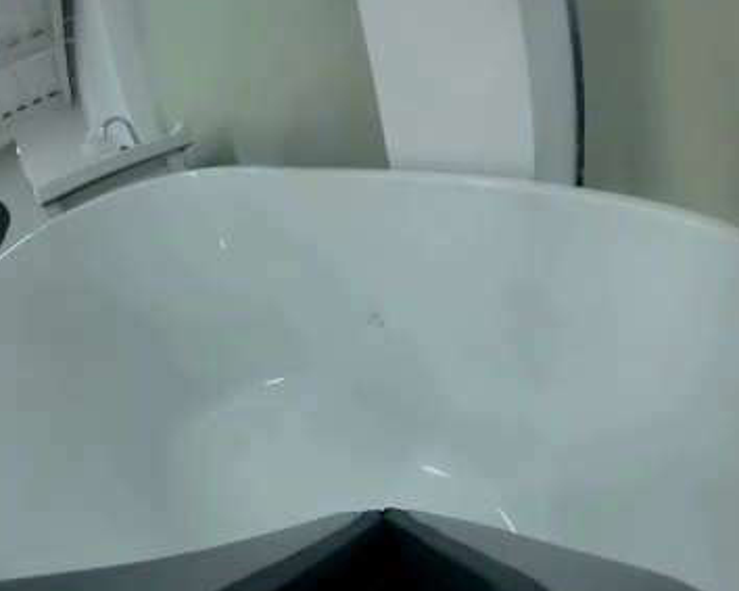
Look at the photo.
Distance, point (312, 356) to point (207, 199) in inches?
18.2 inches
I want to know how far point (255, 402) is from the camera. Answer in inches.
26.4 inches
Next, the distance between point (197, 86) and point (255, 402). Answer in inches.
46.7 inches
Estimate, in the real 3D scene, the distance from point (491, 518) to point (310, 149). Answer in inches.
34.6 inches
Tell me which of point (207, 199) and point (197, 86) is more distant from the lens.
Point (197, 86)
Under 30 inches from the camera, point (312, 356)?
Yes
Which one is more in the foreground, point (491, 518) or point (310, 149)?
Point (491, 518)
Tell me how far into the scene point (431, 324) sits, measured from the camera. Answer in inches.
16.5 inches
